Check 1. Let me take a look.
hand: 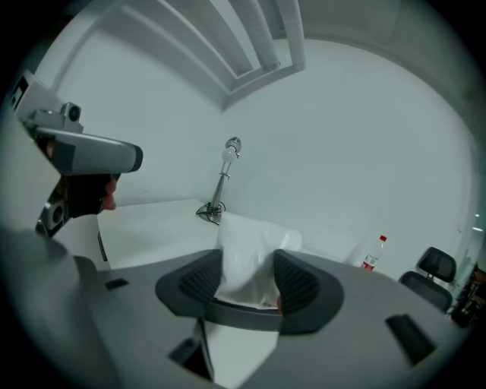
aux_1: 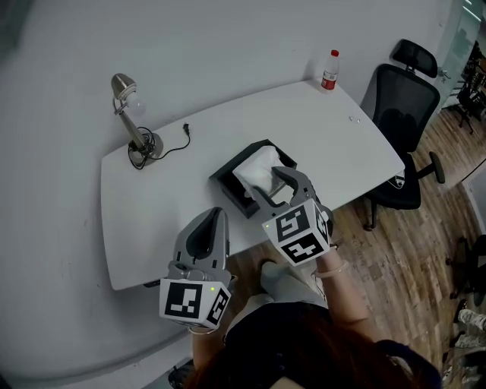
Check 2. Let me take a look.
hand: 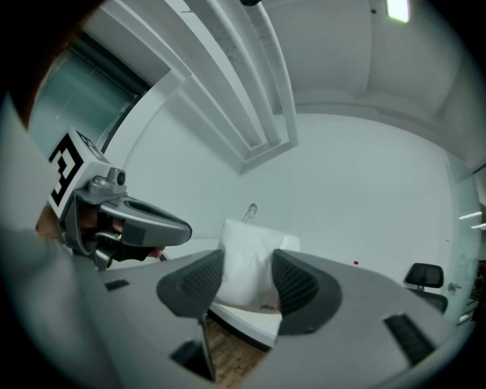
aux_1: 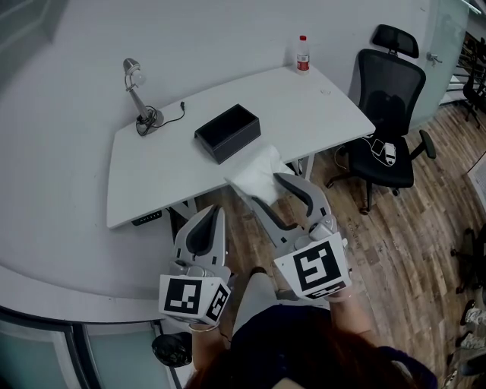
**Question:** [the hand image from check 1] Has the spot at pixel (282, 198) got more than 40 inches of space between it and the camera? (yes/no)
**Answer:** no

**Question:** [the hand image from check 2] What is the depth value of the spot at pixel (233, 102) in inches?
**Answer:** 32.6 inches

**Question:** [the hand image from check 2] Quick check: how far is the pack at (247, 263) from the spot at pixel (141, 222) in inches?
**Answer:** 4.4 inches

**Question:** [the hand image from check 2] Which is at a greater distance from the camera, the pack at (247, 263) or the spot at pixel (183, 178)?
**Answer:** the spot at pixel (183, 178)

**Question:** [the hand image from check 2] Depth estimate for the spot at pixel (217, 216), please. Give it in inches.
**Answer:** 40.2 inches

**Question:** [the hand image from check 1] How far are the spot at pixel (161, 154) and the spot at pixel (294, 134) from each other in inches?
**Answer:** 28.4 inches

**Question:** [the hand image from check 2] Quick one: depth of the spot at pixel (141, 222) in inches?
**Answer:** 3.4 inches

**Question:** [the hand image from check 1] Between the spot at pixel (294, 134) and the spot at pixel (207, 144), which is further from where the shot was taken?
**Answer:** the spot at pixel (207, 144)

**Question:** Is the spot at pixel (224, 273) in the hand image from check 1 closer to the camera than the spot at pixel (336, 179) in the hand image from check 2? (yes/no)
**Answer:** yes

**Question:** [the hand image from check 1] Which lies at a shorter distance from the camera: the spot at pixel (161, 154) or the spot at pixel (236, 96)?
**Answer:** the spot at pixel (161, 154)

